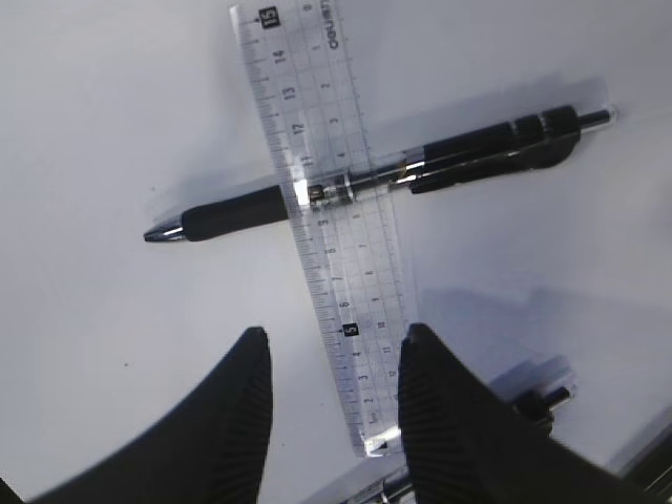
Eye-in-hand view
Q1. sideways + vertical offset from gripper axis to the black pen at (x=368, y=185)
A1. 12 millimetres right; 21 millimetres up

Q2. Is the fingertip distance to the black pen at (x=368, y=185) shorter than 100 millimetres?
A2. yes

